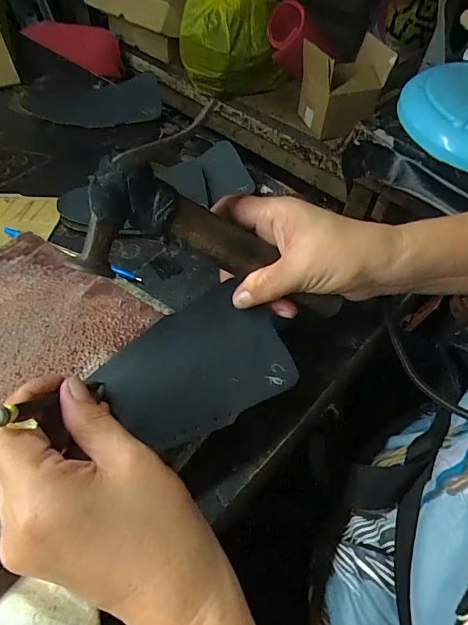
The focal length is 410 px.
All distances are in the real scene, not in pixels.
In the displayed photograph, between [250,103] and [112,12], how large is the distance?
462 mm

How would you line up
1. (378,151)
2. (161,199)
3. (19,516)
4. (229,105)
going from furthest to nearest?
(229,105) → (378,151) → (161,199) → (19,516)

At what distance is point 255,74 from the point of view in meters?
1.055

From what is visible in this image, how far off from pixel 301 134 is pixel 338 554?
2.985 feet

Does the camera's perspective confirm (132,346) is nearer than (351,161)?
Yes

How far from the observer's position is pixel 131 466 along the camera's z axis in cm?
18.2

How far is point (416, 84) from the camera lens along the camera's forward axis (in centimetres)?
67.2

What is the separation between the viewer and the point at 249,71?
103.7cm

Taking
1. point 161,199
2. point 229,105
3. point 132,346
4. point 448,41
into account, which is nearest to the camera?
point 161,199

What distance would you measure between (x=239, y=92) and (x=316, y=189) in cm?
33.3

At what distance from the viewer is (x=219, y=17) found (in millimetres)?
942

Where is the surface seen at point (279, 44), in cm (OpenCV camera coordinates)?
(11.1, -64.8, 100.1)

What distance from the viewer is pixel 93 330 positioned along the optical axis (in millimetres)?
286

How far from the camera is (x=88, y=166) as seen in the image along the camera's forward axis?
0.468m

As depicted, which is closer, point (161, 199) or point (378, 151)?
point (161, 199)

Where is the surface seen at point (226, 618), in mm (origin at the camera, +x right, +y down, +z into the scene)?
(-3, 124, 168)

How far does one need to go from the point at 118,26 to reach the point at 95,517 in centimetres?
143.8

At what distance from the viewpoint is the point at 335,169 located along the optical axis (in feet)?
3.123

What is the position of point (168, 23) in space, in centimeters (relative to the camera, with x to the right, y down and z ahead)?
(-16.8, -74.5, 106.5)

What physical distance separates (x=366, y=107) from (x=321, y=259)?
2.723 feet

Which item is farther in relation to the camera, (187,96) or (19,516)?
(187,96)

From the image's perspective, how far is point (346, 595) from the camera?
0.306 meters

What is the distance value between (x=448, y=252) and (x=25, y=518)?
0.272m
